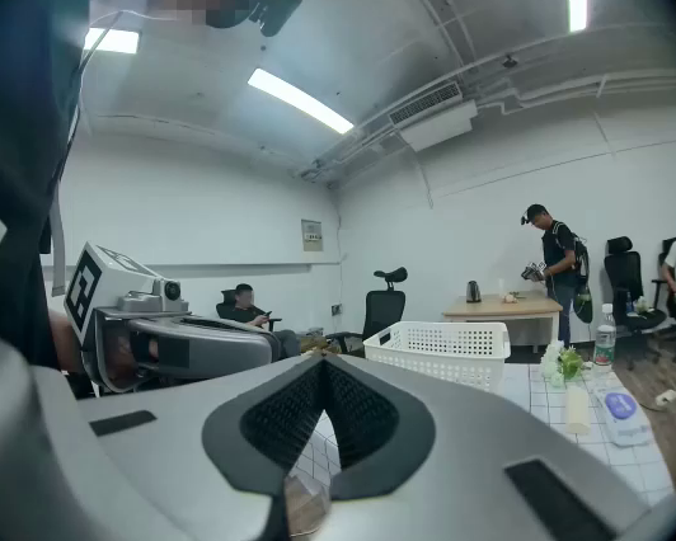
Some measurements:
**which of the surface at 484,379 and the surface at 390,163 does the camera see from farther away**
The surface at 390,163

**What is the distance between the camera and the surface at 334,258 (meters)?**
About 3.74 m

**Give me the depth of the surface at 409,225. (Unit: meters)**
About 2.83 m

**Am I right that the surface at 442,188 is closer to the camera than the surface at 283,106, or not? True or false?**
False

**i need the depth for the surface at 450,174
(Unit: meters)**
About 2.34 m

